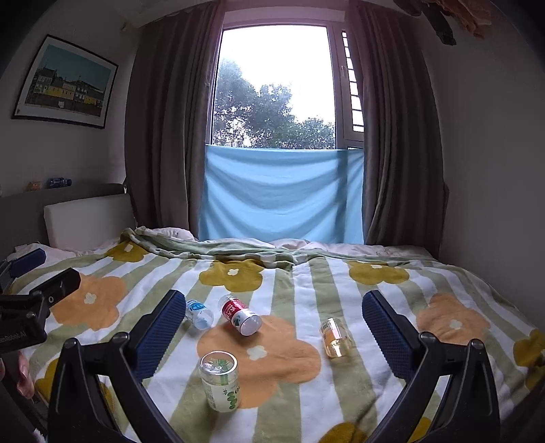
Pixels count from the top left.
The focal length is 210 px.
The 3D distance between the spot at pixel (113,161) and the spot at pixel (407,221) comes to 197 cm.
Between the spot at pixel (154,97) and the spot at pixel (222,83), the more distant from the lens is the spot at pixel (222,83).
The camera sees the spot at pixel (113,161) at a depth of 105 cm.
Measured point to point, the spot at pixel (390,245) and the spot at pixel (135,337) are 134 cm apart.
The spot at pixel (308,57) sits 111 cm from the camera.
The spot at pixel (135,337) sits 6 cm from the camera.
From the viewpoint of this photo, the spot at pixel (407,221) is 111 cm away.
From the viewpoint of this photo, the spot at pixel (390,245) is 115 cm away.
